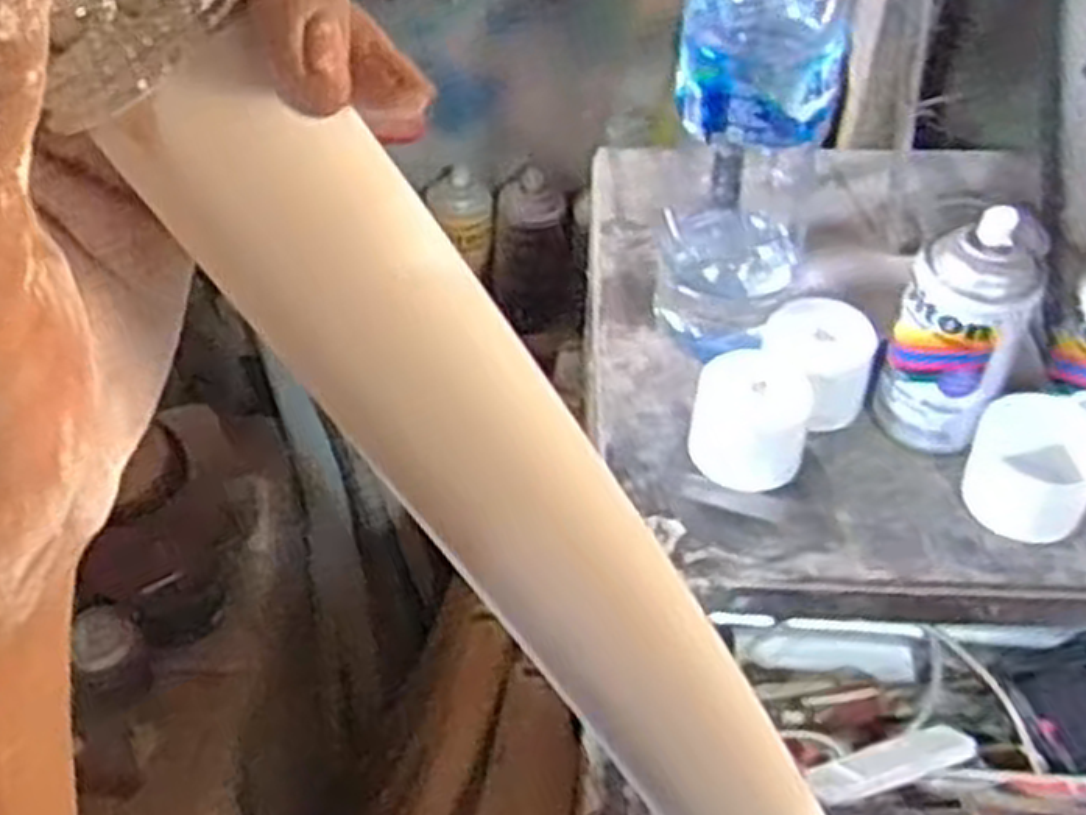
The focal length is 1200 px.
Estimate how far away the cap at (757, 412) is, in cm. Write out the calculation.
Edges: (749, 349), (749, 494)
Real size ≈ 8.5 cm
Apparent size = 494 - 349 = 145 px
Depth = focal length * real size / apparent size = 1200 * 8.5 / 145 = 70.3 cm
